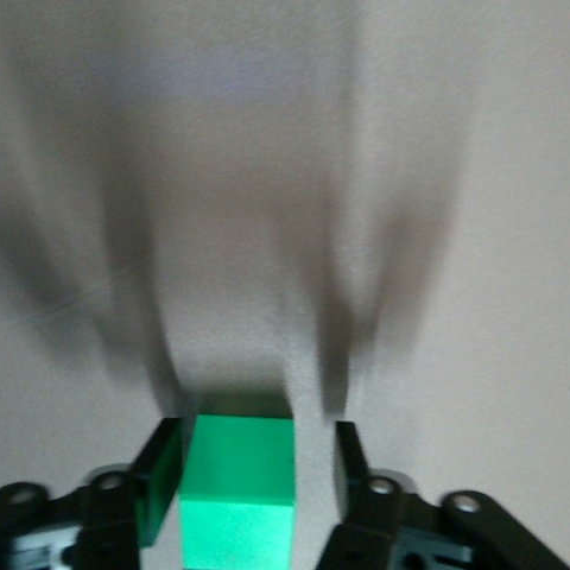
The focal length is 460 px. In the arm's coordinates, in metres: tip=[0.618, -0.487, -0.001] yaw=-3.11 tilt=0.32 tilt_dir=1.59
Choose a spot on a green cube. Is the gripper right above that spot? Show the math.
Green cube: at (240, 487)
Going straight down, the gripper lands at: (257, 464)
Gap right in the image: about -0.003 m
Gap up in the image: about 0.016 m (as if seen from straight overhead; perspective puts the point's pixel below the landing spot)
Image right, in the arm's axes = (cos(yaw), sin(yaw)) = (cos(-3.11), sin(-3.11)) = (-1.000, -0.032)
Image up, in the arm's axes = (-sin(yaw), cos(yaw)) = (0.032, -1.000)
Move = gap right * image right + gap up * image up = -0.003 * (-1.000, -0.032) + 0.016 * (0.032, -1.000) = (0.004, -0.016) m
New position = tip + move = (0.618, -0.487) + (0.004, -0.016) = (0.622, -0.503) m
Distance to move = sqrt(0.004^2 + (-0.016)^2) = 0.016 m
Lined up (within 0.02 m)? 0.016 < 0.02, so yes
